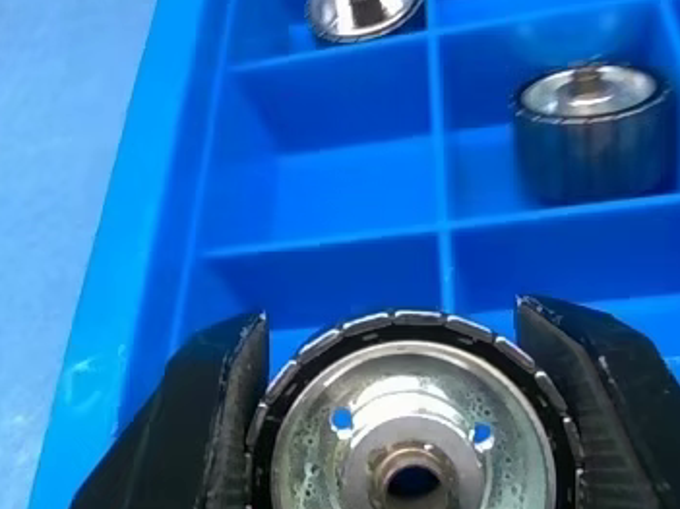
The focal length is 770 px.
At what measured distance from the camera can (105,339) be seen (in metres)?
0.131

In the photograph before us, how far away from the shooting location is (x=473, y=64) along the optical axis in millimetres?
186

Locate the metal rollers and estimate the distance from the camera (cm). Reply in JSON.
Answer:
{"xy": [409, 473], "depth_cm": 8.8}

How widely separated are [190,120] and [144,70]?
1.7cm

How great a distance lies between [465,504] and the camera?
87 mm

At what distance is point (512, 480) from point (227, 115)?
11.9cm

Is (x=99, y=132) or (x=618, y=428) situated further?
(x=99, y=132)

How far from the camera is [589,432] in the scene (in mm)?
83

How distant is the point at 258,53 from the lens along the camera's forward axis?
20.4 cm

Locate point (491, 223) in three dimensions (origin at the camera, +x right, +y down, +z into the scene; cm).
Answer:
(2.9, -0.6, 14.9)

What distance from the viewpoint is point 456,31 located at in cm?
18.0

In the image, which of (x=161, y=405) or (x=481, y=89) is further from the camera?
(x=481, y=89)

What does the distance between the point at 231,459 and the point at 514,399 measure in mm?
33

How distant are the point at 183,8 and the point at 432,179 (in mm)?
75

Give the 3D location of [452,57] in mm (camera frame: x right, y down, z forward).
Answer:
(27, -48, 185)

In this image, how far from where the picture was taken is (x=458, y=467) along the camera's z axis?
0.285 ft

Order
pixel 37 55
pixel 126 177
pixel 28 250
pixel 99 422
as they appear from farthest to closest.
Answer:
pixel 37 55
pixel 28 250
pixel 126 177
pixel 99 422

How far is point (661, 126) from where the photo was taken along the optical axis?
0.164 m
